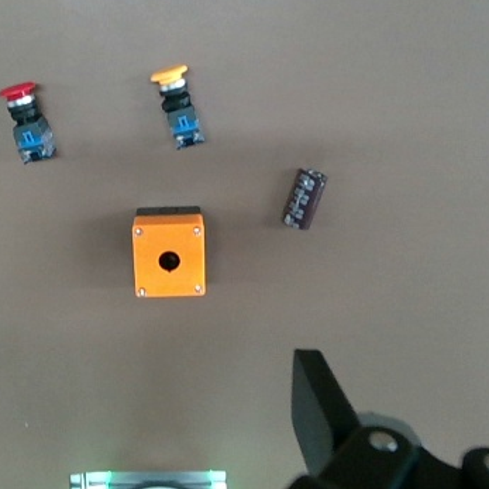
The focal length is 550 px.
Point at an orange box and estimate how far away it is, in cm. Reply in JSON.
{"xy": [168, 233], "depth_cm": 55.0}
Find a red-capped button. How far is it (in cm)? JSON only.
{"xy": [21, 90], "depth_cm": 54.4}
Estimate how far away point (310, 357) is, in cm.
13.7
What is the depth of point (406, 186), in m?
0.602
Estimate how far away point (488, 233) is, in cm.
61.4
